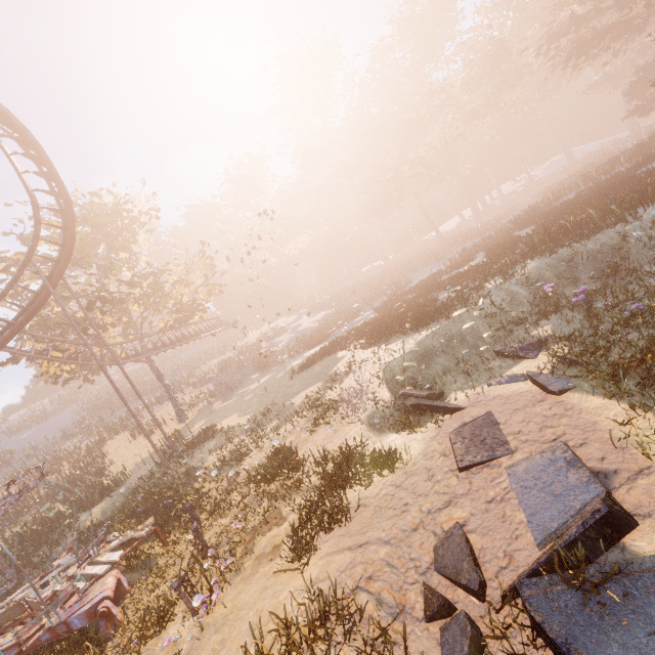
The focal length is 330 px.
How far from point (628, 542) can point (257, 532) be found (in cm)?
694

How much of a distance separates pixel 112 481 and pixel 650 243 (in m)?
28.5

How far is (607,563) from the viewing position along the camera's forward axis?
11.7 feet

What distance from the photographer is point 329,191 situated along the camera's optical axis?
5719 centimetres

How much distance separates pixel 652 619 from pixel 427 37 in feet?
212

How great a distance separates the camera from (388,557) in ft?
17.6

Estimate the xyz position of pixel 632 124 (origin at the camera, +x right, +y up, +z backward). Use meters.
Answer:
(47.28, 31.44, -50.69)

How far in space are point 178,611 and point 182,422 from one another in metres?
23.4

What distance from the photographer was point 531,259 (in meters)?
14.7

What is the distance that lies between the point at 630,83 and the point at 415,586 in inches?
2200

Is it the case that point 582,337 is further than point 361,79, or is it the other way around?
point 361,79

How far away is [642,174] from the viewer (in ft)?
58.9

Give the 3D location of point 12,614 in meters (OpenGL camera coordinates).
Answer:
(-8.66, -7.90, -9.01)

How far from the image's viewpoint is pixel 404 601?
15.1 ft

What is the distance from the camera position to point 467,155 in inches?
2766

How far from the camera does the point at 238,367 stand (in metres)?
36.9

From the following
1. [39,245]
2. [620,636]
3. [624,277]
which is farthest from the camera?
[39,245]

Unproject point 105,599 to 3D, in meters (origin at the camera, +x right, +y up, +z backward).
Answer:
(-5.05, -6.19, -7.46)

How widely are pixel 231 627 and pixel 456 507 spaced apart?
14.1 ft

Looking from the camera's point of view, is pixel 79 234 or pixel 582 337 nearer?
pixel 582 337

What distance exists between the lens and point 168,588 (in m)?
7.64

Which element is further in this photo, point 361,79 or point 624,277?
point 361,79

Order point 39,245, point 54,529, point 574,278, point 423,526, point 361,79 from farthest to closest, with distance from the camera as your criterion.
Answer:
point 361,79
point 39,245
point 54,529
point 574,278
point 423,526
